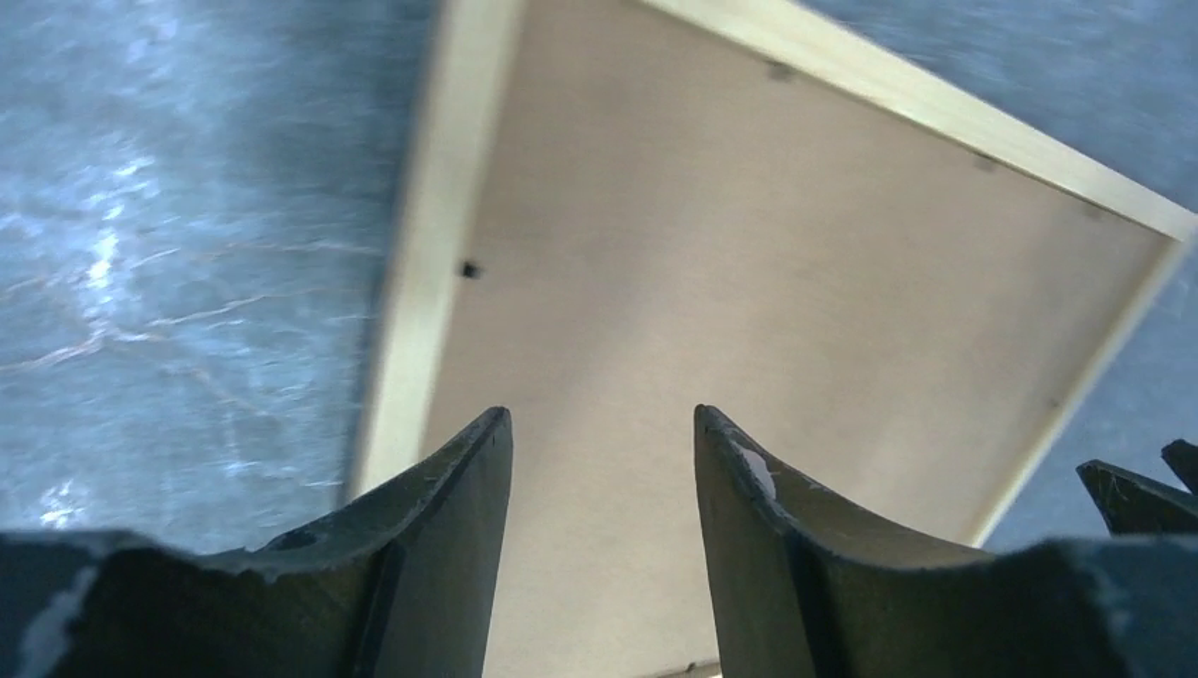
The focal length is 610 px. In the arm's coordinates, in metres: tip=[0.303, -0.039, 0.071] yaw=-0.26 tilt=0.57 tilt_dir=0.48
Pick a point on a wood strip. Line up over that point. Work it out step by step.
Wood strip: pixel (772, 27)
Where the gripper would land: (521, 316)
Gap right in the image ≈ 0.080 m
Gap up in the image ≈ 0.082 m
Image right, in the arm's axes = (cos(yaw), sin(yaw)) = (cos(-0.26), sin(-0.26)) = (0.966, -0.257)
Image up, in the arm's axes = (-sin(yaw), cos(yaw)) = (0.257, 0.966)
Move = gap right · image right + gap up · image up = 0.080 · (0.966, -0.257) + 0.082 · (0.257, 0.966) = (0.098, 0.059) m
Goal = tip + move = (0.303, -0.039) + (0.098, 0.059) = (0.401, 0.020) m
Length of the move = √(0.098² + 0.059²) = 0.114 m
Lined up to begin with (within 0.02 m)? 0.114 ≥ 0.02, so no
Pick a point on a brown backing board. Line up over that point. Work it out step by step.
Brown backing board: pixel (763, 254)
Where the gripper would land: (521, 316)
Gap right in the image ≈ 0.096 m
Gap up in the image ≈ 0.006 m
Image right, in the arm's axes = (cos(yaw), sin(yaw)) = (cos(-0.26), sin(-0.26)) = (0.966, -0.257)
Image up, in the arm's axes = (-sin(yaw), cos(yaw)) = (0.257, 0.966)
Move = gap right · image right + gap up · image up = 0.096 · (0.966, -0.257) + 0.006 · (0.257, 0.966) = (0.094, -0.019) m
Goal = tip + move = (0.303, -0.039) + (0.094, -0.019) = (0.397, -0.058) m
Length of the move = √(0.094² + (-0.019)²) = 0.096 m
Lined up to begin with (within 0.02 m)? 0.096 ≥ 0.02, so no
